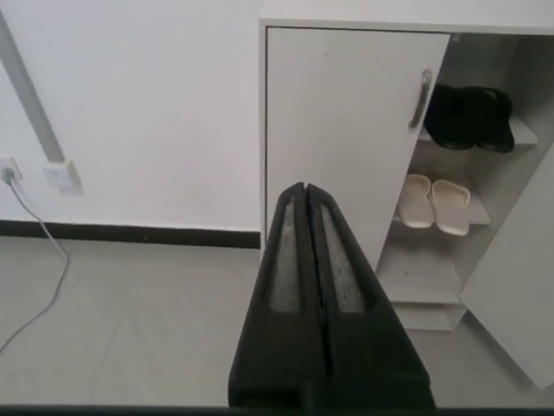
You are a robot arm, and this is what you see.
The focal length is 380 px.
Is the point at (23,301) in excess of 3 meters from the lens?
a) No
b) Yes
a) No
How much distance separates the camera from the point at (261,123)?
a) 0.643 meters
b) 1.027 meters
a) 0.643 meters
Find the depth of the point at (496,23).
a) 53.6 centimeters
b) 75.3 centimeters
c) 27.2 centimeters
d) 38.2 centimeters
a) 53.6 centimeters
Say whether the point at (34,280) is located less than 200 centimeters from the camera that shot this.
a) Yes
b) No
a) Yes
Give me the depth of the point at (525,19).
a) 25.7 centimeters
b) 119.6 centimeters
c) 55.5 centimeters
c) 55.5 centimeters
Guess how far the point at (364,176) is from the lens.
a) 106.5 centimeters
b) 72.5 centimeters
b) 72.5 centimeters
